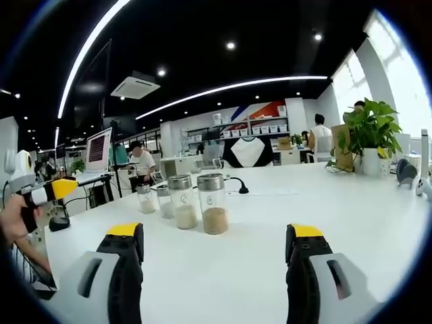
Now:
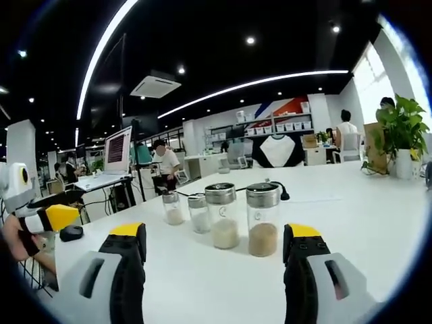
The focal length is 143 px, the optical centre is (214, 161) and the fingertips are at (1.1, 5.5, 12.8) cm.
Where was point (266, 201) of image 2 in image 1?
[212, 185]
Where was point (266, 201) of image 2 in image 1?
[211, 185]
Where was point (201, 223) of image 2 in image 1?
[168, 209]
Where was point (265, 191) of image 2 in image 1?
[211, 178]
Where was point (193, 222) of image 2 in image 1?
[162, 210]
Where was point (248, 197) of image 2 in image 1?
[198, 183]
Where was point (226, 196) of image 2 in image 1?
[182, 183]
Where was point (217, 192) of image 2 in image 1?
[176, 180]
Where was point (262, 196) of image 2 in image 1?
[208, 181]
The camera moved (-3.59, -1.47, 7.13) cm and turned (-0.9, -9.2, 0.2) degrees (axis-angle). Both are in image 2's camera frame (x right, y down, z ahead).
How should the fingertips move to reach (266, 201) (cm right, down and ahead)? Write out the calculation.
Match in image 1: (212, 185)
Lens distortion: too large to triangulate
Estimated depth ≈ 18.5 cm
Right of the camera ≈ 7.3 cm
Down from the camera ≈ 5.6 cm
Offset = (right, down, depth) - fingertips = (7.3, 5.6, 18.5) - (1.1, 5.5, 12.8) = (6.2, 0.1, 5.7) cm
If I closed now, would that point be between the fingertips? no
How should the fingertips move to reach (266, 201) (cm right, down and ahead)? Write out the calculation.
Match in image 1: (211, 185)
Lens distortion: too large to triangulate
Estimated depth ≈ 18.6 cm
Right of the camera ≈ 7.2 cm
Down from the camera ≈ 5.6 cm
Offset = (right, down, depth) - fingertips = (7.2, 5.6, 18.6) - (1.1, 5.5, 12.8) = (6.1, 0.1, 5.8) cm
If I closed now, would that point be between the fingertips? no
